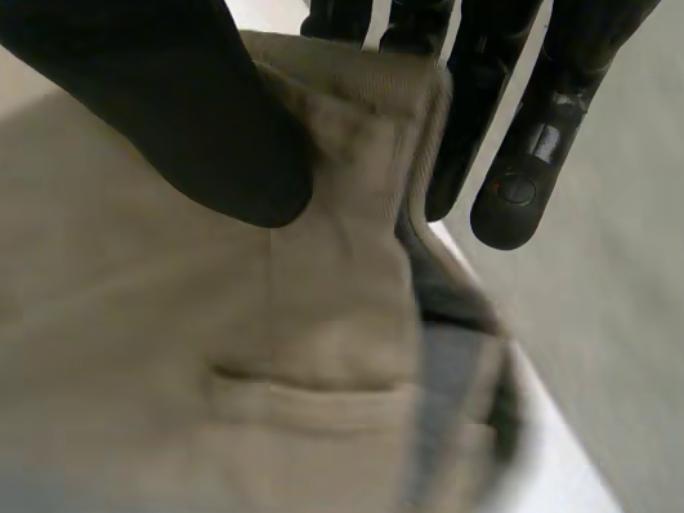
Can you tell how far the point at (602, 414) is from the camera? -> 598 millimeters
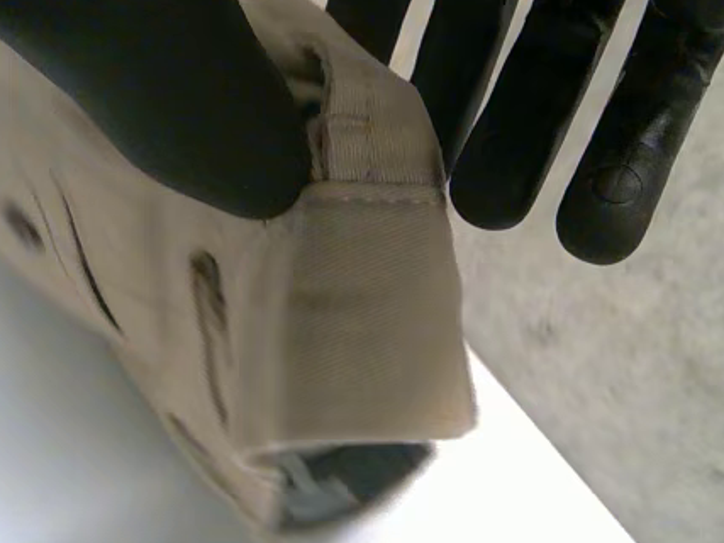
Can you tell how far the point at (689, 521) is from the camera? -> 621 millimeters
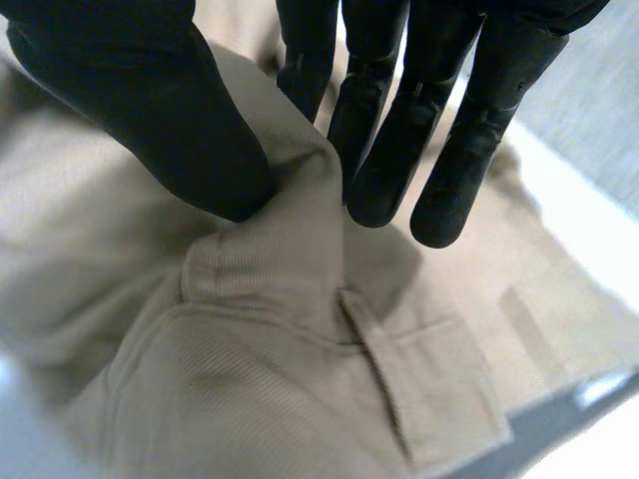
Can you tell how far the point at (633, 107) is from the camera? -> 572 millimeters
